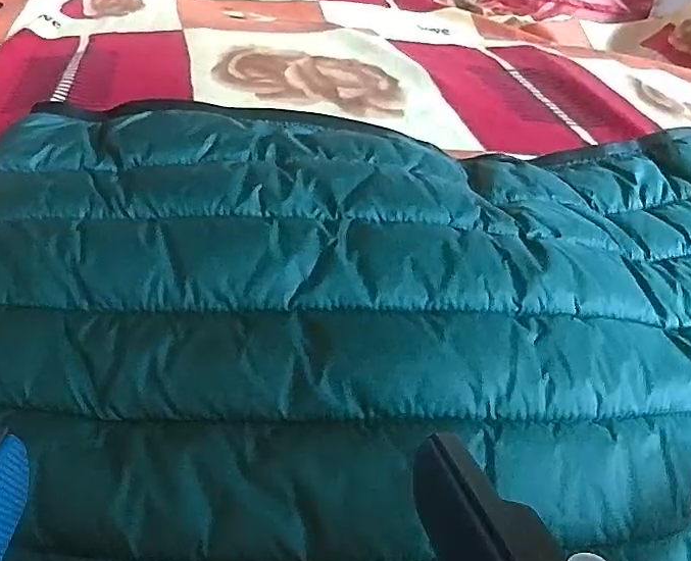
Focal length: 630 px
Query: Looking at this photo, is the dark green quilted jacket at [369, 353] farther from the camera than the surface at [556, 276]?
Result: No.
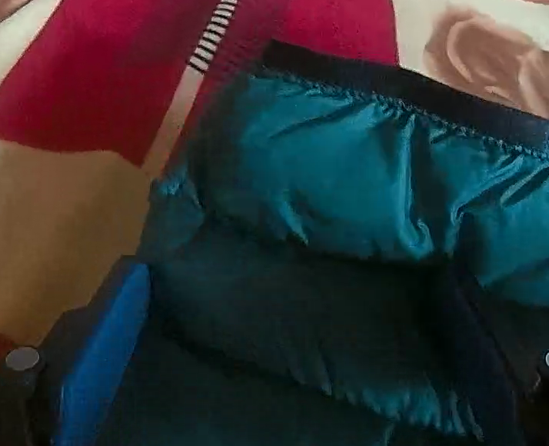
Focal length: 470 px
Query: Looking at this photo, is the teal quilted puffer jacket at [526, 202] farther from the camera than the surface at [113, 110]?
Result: No.
